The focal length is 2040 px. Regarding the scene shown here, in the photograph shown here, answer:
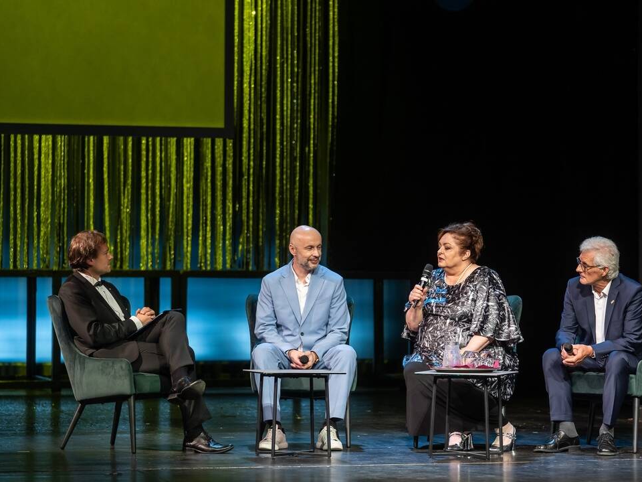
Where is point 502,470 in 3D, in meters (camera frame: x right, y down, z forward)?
(0.71, 0.90, 8.02)

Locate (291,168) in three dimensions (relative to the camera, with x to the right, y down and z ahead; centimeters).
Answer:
(-25, -61, 1728)

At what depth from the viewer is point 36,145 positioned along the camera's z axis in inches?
657

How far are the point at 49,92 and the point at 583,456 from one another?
388 centimetres

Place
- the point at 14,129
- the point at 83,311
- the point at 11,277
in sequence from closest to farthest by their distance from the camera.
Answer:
the point at 83,311, the point at 14,129, the point at 11,277

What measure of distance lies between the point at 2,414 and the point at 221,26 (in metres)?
2.82

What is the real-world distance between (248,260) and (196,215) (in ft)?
1.91

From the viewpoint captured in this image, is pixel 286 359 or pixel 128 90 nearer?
pixel 286 359

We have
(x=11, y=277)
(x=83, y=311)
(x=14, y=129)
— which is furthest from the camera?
(x=11, y=277)

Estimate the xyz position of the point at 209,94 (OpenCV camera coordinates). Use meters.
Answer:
(-0.62, -0.82, 11.41)

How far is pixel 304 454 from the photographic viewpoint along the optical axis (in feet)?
28.5

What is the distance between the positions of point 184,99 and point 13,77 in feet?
3.13

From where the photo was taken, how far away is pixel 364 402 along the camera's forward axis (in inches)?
564

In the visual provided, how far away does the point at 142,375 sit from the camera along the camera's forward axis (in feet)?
29.8

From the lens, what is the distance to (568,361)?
9.06 m

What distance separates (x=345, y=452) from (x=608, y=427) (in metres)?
1.17

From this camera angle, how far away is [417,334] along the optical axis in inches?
378

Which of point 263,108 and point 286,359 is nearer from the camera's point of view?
point 286,359

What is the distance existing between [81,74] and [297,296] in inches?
89.0

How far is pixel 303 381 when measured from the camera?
9.35 meters

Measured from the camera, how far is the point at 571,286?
9.70m

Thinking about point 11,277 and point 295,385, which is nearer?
point 295,385

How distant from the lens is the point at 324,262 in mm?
17531
